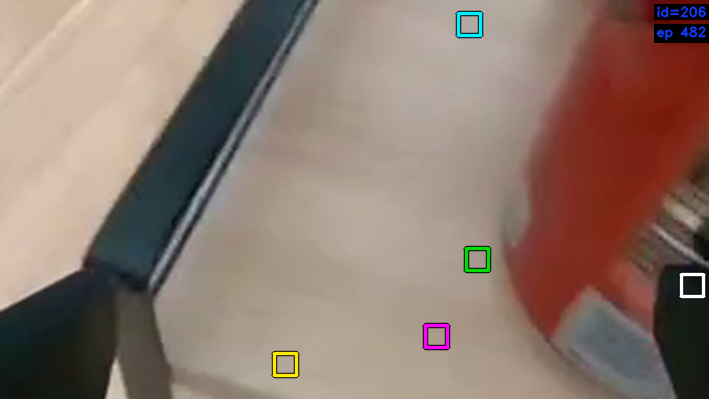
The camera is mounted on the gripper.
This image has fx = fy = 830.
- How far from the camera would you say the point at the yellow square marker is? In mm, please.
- 148 mm, roughly.
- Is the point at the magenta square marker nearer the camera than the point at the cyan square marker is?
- Yes
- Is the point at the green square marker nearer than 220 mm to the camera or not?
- Yes
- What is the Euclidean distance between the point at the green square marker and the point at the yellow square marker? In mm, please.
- My estimate is 43 mm.
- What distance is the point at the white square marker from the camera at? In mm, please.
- Looks like 102 mm.
